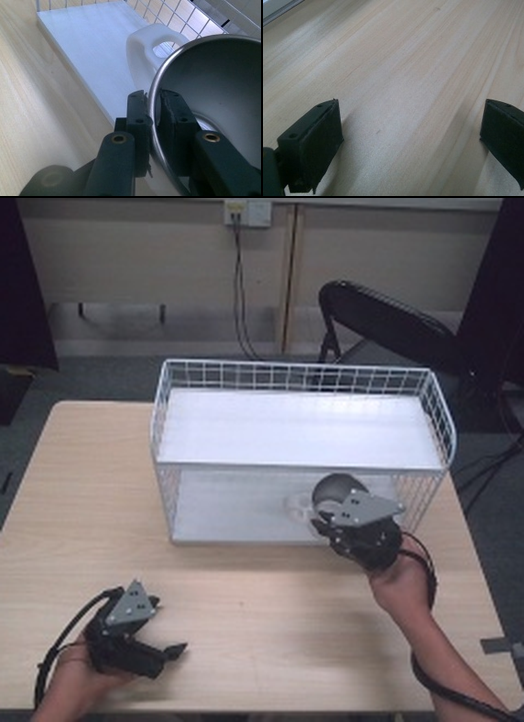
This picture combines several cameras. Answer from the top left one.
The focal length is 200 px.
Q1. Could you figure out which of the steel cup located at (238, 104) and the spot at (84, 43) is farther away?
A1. the spot at (84, 43)

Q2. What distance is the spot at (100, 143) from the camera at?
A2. 20.3 cm

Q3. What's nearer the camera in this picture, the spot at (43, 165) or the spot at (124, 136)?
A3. the spot at (124, 136)

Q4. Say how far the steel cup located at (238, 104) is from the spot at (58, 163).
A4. 16.3 cm

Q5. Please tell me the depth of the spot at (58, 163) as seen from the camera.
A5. 18.3 cm

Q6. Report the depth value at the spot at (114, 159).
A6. 6.0 cm

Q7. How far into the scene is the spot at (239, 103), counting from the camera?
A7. 15.5 cm

